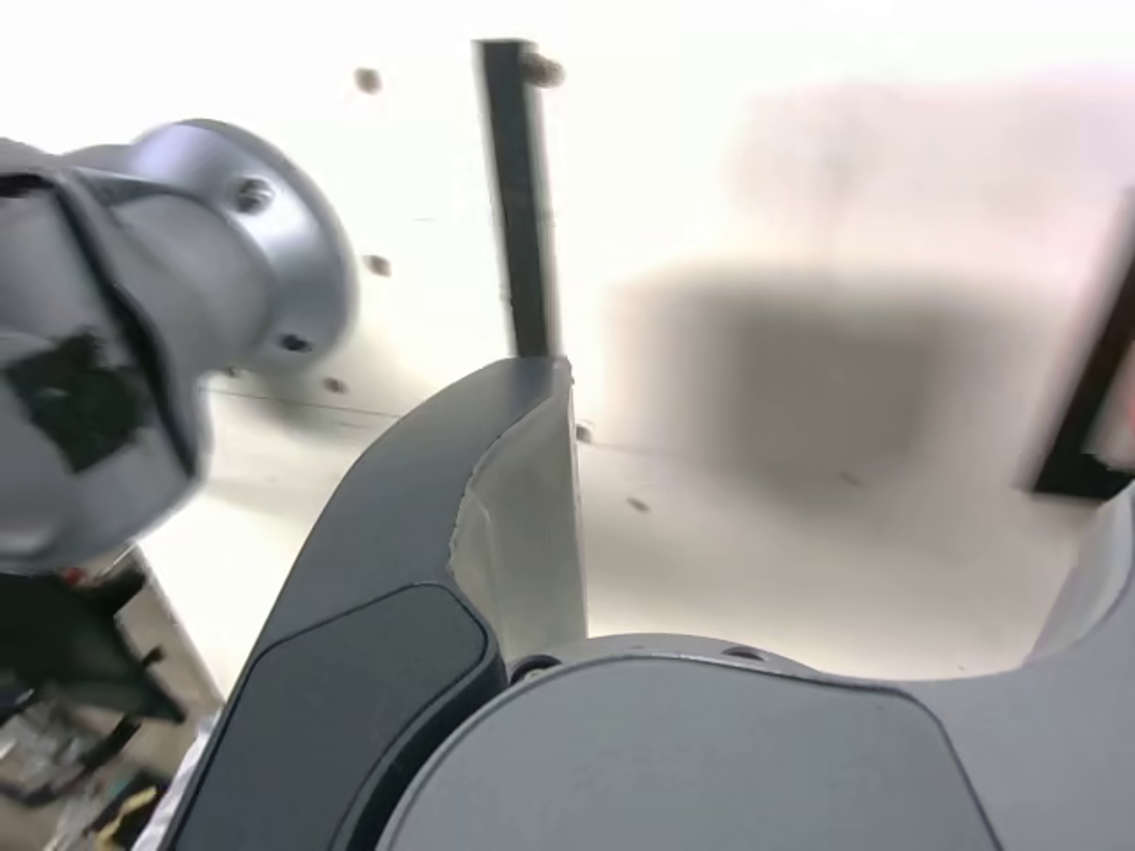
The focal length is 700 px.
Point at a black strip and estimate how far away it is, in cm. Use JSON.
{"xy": [515, 114], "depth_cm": 22.3}
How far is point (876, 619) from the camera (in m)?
0.30
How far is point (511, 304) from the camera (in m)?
0.26
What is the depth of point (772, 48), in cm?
19.2
